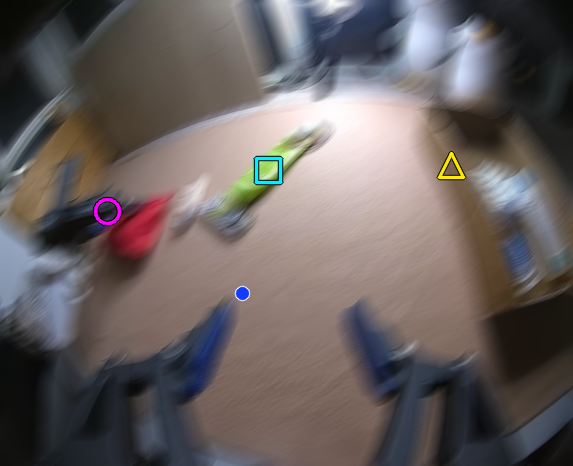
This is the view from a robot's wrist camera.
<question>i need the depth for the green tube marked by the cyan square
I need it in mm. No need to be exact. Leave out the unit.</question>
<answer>265</answer>
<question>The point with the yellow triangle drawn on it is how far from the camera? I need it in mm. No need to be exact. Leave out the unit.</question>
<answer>176</answer>
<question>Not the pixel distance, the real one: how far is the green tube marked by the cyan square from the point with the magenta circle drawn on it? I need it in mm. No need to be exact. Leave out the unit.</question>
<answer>219</answer>
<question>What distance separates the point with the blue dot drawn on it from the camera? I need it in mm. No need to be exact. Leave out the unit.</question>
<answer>215</answer>
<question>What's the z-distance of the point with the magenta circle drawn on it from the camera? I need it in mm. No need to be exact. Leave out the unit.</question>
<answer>211</answer>
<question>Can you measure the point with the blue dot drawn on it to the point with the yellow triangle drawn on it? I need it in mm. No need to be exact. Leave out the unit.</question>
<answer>259</answer>
